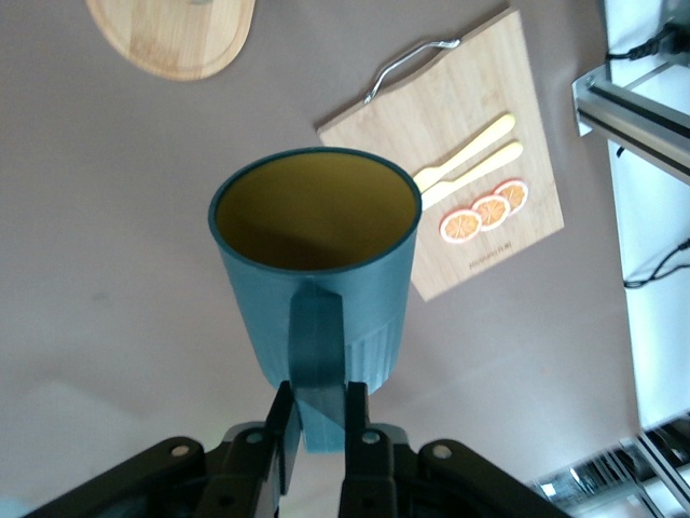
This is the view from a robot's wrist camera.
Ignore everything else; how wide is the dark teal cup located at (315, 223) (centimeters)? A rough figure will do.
A gripper closing on the dark teal cup located at (315, 223) needs an opening of about 7 centimeters.
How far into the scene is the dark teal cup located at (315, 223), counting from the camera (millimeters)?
The distance between the lens and the dark teal cup located at (315, 223) is 208 millimeters.
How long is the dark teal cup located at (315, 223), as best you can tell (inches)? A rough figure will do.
In the real world, the longest dimension of the dark teal cup located at (315, 223) is about 4 inches.
